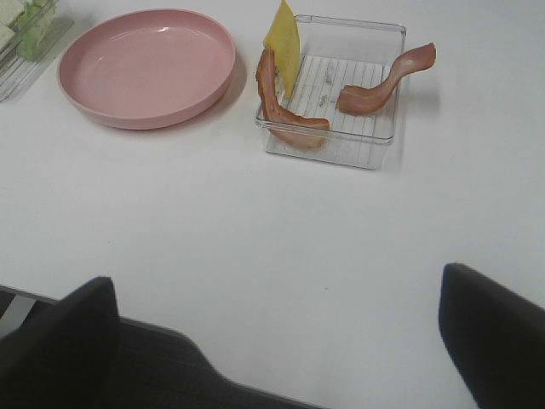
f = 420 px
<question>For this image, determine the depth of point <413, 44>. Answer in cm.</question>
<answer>53.6</answer>
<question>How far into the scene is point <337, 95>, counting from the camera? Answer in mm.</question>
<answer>487</answer>
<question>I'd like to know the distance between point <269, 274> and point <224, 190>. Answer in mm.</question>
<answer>100</answer>
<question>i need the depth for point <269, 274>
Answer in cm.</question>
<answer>35.6</answer>
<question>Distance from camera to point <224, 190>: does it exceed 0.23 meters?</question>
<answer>Yes.</answer>
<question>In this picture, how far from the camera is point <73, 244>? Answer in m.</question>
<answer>0.381</answer>
